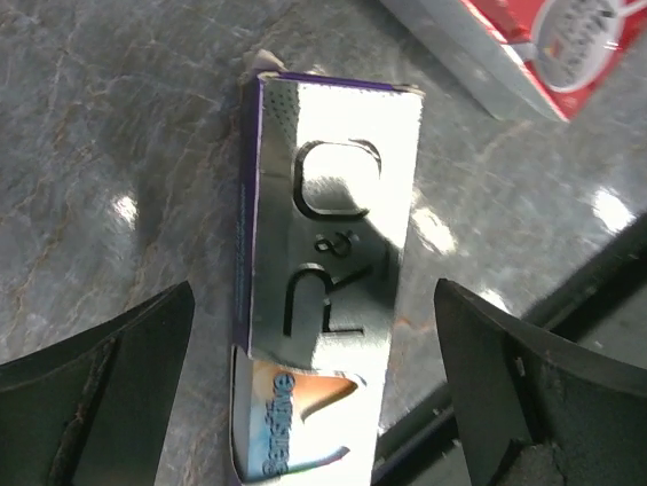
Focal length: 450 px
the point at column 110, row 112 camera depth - 5.8 inches
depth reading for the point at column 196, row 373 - 7.1 inches
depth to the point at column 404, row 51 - 6.4 inches
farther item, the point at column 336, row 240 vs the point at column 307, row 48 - the point at column 307, row 48
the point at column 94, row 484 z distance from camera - 3.3 inches
